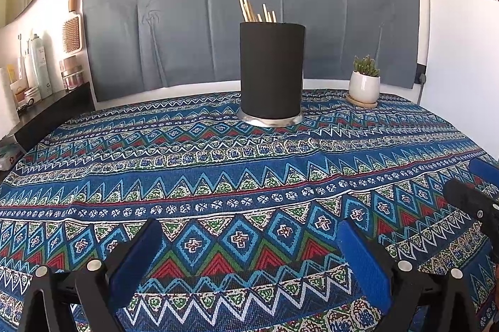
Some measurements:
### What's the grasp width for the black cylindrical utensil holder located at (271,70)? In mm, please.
98

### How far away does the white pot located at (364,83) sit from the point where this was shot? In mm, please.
426

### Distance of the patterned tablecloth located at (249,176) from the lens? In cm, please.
23.4

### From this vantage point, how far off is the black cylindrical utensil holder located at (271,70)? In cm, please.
30.1

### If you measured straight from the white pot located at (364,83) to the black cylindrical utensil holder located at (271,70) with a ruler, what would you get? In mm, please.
267

